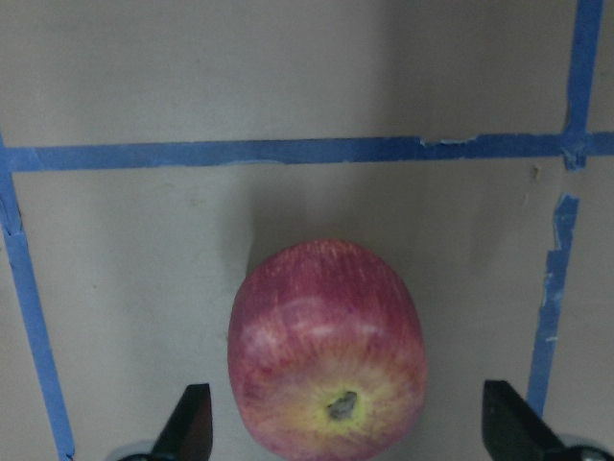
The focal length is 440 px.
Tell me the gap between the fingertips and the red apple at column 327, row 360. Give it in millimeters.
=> 29 millimeters
